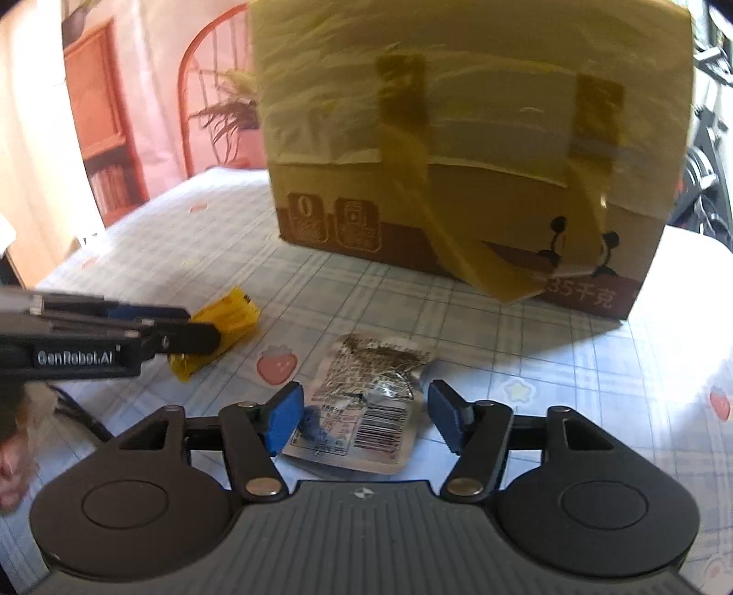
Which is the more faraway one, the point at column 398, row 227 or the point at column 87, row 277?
the point at column 87, row 277

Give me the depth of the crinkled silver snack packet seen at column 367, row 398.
0.156 meters

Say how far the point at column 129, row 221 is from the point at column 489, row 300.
0.469 meters

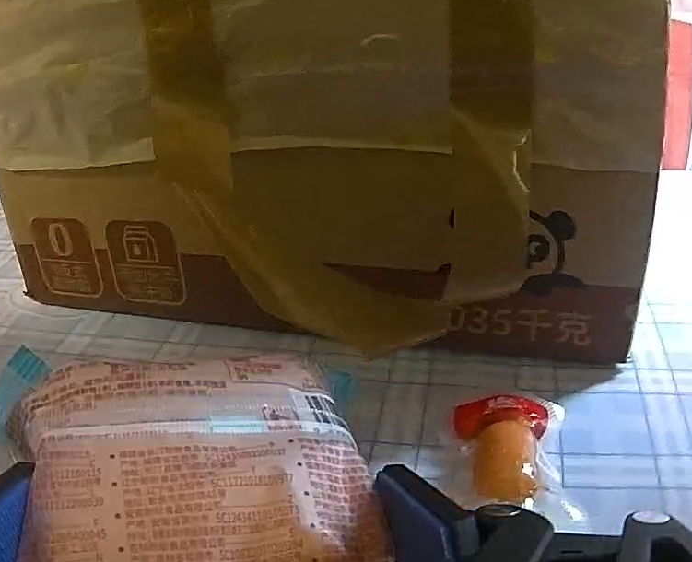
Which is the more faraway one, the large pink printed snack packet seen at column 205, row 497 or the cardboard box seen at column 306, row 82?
the cardboard box

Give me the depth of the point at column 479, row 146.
0.220 meters

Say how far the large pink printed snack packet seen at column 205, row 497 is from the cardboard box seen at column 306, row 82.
0.158 meters

